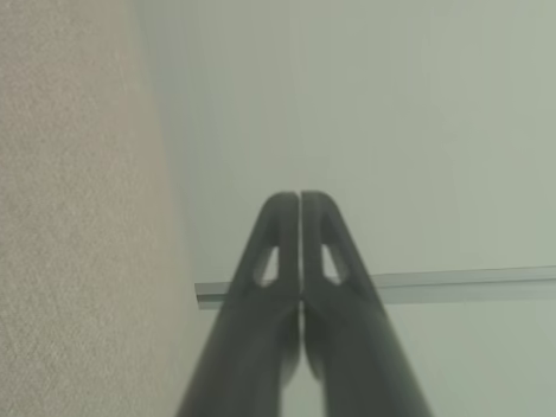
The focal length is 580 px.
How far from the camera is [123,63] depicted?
373 mm

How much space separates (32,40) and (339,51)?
0.359m

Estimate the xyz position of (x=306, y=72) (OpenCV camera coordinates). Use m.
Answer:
(0.028, -0.137, 0.585)

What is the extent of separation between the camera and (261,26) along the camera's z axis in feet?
1.866

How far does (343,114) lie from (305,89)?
0.047m

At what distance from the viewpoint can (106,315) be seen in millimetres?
338

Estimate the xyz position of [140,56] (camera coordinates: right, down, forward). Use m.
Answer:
(-0.099, -0.108, 0.413)

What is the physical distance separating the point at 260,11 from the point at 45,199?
35.4 cm

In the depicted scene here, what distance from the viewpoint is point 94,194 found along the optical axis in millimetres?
322

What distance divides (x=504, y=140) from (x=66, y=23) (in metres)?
0.422

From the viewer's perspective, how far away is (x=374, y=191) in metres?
0.642

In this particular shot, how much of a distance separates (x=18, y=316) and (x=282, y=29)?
0.396 m

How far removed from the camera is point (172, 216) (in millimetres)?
487

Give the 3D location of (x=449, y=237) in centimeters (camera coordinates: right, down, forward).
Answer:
(19.2, 3.3, 66.1)

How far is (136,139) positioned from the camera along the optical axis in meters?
0.402

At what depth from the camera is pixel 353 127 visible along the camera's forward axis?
0.608 m

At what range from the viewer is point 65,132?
0.292 meters

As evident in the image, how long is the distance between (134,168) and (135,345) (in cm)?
11.1
